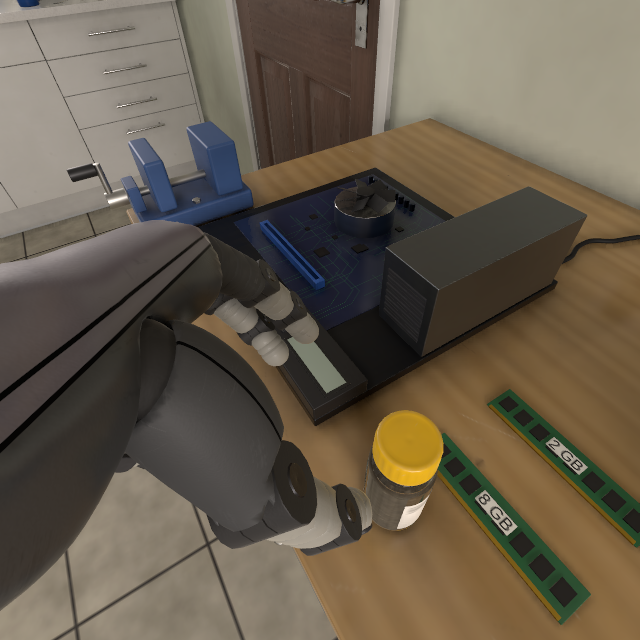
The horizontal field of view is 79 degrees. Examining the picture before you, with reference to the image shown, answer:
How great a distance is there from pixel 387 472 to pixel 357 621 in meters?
0.11

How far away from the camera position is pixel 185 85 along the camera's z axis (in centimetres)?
203.1

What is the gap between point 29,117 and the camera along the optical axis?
70.25 inches

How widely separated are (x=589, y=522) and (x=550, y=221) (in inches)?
9.97

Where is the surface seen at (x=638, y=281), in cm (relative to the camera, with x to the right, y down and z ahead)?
(36.8, -4.4, 44.8)

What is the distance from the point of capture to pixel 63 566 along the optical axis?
40.09 inches

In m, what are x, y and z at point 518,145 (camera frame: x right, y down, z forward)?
(0.340, -0.299, 0.665)

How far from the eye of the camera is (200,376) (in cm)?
7.5

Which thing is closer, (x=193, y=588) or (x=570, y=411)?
(x=570, y=411)

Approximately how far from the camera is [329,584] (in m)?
0.26

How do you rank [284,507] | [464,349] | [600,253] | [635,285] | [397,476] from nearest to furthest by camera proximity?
[284,507] → [397,476] → [464,349] → [635,285] → [600,253]

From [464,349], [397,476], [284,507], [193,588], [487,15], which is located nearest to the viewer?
[284,507]

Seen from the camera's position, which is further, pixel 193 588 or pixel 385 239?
pixel 193 588

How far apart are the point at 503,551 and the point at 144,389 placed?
0.958 feet

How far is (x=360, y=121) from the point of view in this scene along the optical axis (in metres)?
1.01

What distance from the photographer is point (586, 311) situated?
41.9cm

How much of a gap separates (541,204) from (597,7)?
0.34 m

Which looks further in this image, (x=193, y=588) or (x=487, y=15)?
(x=193, y=588)

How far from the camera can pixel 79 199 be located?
85.03 inches

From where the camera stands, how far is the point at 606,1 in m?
0.49

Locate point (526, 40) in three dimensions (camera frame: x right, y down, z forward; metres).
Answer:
(0.312, -0.422, 0.586)

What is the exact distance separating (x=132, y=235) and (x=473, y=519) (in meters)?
0.30

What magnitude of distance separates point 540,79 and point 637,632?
2.218 feet
